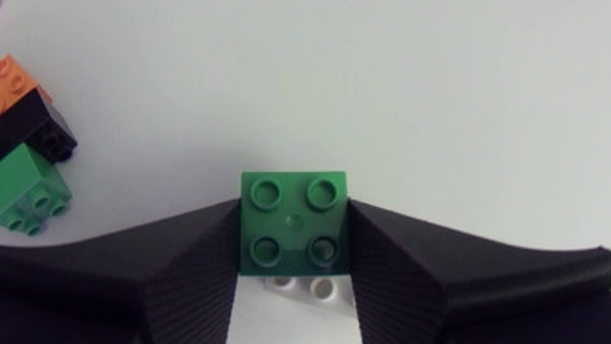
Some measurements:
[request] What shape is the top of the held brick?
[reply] Square, with four round studs
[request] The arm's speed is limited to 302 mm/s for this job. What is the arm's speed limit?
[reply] The arm's speed limit is 302 mm/s.
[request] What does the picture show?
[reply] A dark two-fingered gripper holds a green toy brick above a white brick on a pale surface, with orange, black and green bricks off to the left.
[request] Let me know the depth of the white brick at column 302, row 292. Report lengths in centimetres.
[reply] approx. 15.1 centimeters
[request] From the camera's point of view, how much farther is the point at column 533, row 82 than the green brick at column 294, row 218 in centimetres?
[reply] approx. 9.8 centimeters
